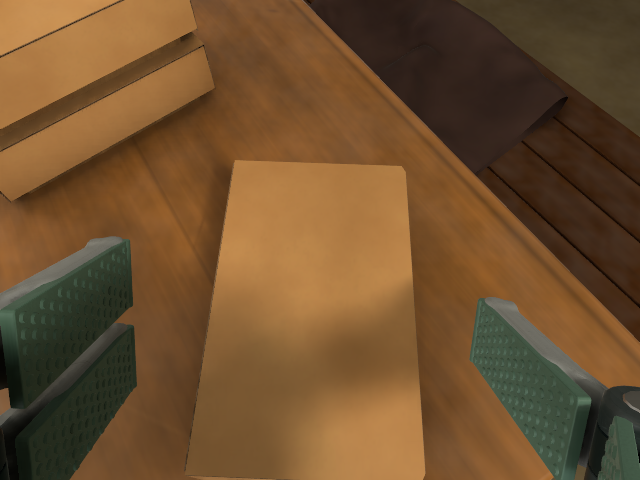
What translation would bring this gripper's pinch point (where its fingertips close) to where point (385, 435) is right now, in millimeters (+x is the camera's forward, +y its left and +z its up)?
(24, -32, -46)

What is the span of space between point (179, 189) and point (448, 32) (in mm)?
680

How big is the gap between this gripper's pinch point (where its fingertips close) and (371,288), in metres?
0.065

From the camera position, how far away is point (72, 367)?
0.149 m

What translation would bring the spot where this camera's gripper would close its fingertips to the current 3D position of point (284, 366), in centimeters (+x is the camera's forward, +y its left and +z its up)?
(3.7, 1.0, -2.1)

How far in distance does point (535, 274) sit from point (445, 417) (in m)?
0.103

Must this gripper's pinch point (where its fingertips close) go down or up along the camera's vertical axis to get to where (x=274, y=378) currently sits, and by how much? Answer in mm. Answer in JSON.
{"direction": "down", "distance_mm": 26}

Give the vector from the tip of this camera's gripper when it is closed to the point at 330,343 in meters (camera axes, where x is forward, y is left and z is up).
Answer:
(0.043, -0.010, -0.012)

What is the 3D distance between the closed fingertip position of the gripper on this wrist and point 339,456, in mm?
58

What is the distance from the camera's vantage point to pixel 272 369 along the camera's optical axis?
0.209 meters

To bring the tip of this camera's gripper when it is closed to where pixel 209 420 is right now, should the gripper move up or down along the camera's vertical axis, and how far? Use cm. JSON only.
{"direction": "down", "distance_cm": 4.0}

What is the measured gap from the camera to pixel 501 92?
29.84 inches

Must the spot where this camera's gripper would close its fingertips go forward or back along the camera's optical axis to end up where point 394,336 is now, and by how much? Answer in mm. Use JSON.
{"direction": "forward", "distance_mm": 44}

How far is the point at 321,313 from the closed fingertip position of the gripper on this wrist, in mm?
50

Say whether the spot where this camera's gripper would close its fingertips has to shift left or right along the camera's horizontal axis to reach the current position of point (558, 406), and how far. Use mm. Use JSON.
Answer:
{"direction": "right", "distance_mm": 68}

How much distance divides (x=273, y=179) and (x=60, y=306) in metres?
0.148

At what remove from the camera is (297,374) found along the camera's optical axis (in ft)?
0.682

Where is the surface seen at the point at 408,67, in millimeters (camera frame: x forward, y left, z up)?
(756, -140, 274)

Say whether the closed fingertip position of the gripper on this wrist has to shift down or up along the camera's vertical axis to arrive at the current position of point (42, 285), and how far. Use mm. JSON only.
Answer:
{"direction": "up", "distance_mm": 23}

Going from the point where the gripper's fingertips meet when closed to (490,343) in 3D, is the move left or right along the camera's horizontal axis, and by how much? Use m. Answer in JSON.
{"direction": "right", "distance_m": 0.066}
